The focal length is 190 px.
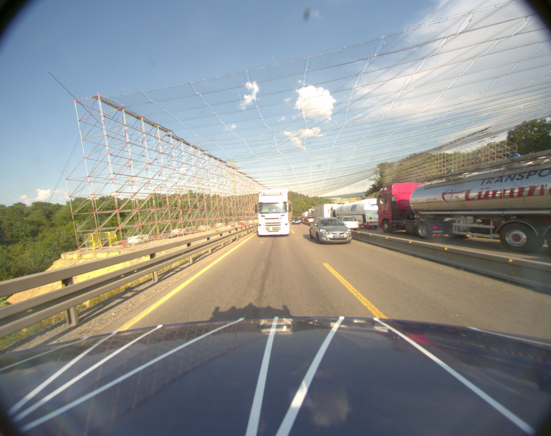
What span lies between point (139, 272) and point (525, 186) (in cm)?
1207

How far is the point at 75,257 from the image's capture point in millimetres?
20702

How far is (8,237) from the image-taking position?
204 feet

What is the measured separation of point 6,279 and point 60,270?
93.4 ft

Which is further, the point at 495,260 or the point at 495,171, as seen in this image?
the point at 495,171

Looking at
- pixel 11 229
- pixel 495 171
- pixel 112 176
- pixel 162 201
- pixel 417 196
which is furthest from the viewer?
pixel 11 229

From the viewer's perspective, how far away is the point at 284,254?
28.5 ft

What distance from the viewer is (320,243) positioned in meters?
11.4

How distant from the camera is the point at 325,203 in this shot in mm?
38241

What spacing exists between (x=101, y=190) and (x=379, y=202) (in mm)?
31756

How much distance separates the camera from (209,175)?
40.6 metres

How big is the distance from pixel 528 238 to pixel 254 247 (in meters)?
10.8

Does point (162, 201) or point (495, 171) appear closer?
point (495, 171)

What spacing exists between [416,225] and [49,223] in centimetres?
12201

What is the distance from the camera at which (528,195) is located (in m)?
6.62

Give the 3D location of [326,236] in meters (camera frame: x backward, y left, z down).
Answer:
(-10.82, -2.78, 0.92)

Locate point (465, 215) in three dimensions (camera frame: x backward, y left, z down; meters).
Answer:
(-8.94, -8.74, -0.21)

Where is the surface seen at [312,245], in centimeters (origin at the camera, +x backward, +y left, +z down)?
(-1069, -196, 141)

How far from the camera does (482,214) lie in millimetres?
8230

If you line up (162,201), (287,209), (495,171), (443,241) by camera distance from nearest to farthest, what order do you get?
(495,171)
(443,241)
(287,209)
(162,201)

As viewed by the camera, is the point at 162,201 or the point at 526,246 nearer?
the point at 526,246

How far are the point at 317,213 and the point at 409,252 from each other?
40.1 meters

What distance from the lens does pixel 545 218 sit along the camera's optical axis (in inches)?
249
